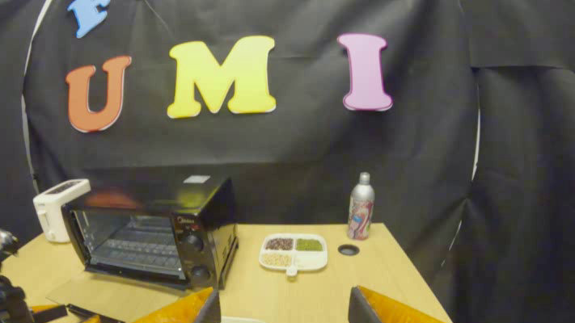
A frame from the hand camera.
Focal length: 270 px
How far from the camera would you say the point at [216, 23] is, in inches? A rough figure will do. 29in
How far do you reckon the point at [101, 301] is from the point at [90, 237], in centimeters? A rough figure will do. 17cm
